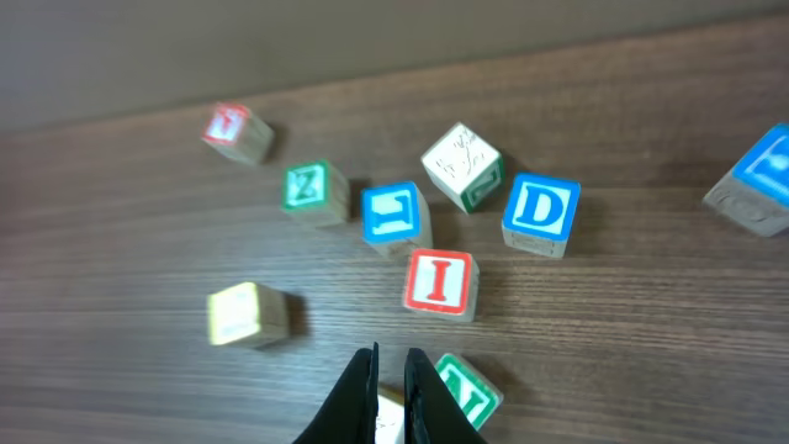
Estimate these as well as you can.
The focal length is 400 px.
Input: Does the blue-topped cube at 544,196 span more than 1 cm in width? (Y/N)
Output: Y
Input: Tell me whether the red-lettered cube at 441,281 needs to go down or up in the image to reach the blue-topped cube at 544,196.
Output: up
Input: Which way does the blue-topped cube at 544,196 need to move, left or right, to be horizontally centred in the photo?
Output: left
